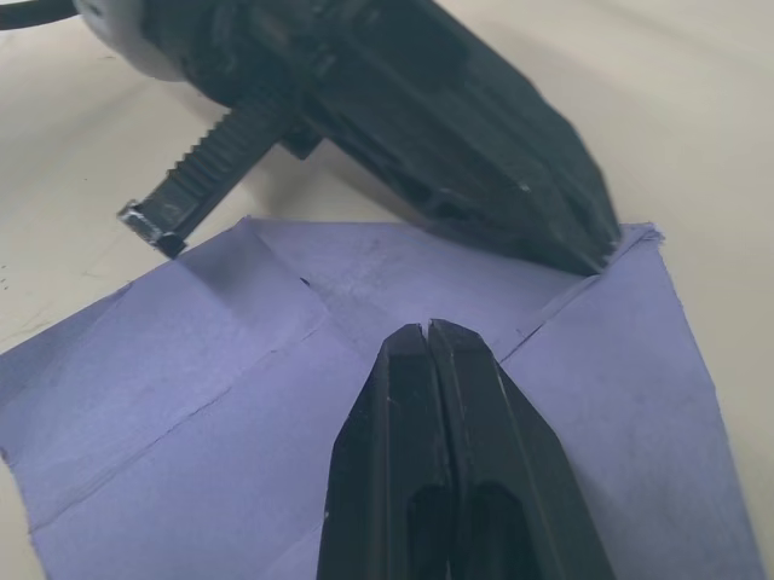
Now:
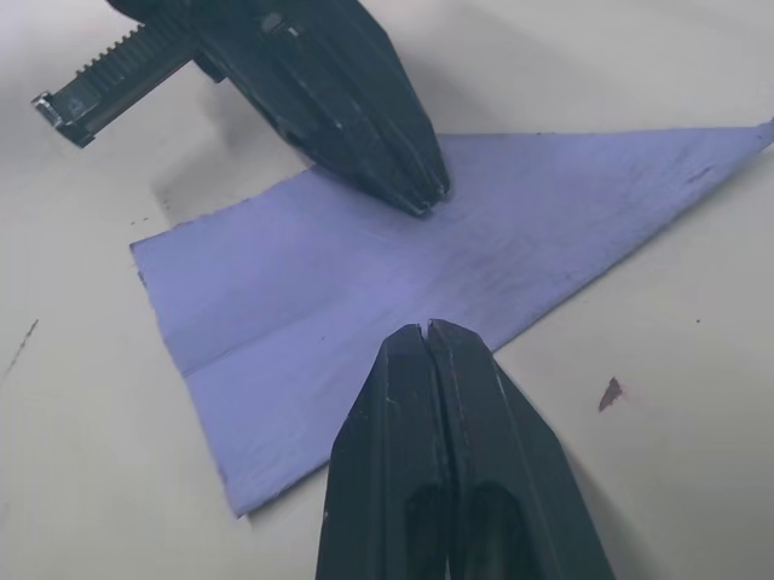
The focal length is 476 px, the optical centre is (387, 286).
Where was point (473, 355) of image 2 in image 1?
on the gripper
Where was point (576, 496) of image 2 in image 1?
on the gripper
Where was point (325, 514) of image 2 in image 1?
on the gripper
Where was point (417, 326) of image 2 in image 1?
on the gripper
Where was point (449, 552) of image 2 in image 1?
on the gripper
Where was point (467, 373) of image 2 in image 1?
on the gripper
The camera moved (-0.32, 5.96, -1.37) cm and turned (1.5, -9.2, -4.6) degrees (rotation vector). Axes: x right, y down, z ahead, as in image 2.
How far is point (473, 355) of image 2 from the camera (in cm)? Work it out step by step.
Match in image 1: it moves with the camera, so can't triangulate
Depth ≈ 7.6 cm
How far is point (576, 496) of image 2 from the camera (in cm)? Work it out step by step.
Match in image 1: it moves with the camera, so can't triangulate
Depth ≈ 5.9 cm
